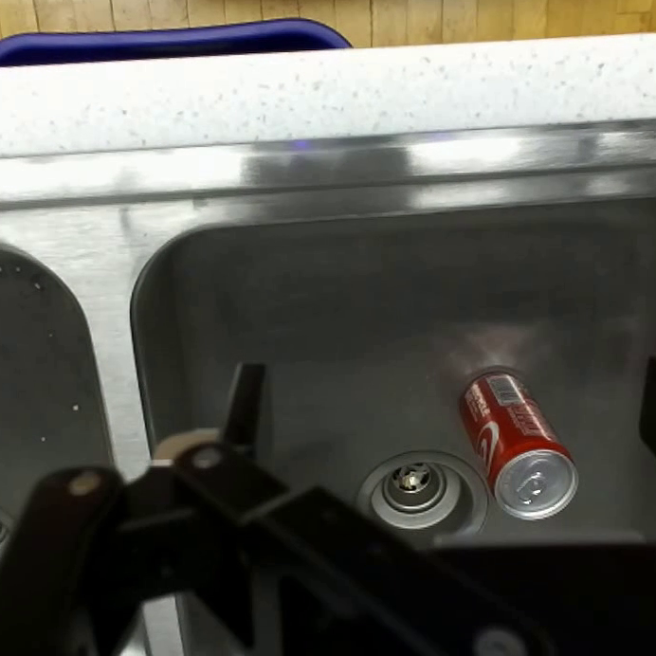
Q: Check whether the width of the can near (514, 428) is under 7cm. Yes or no?
A: Yes
Q: real length of the can near (514, 428)?
A: 11.4cm
Q: Where along the depth axis is the can near (514, 428), counting from the camera?
A: 46.6cm
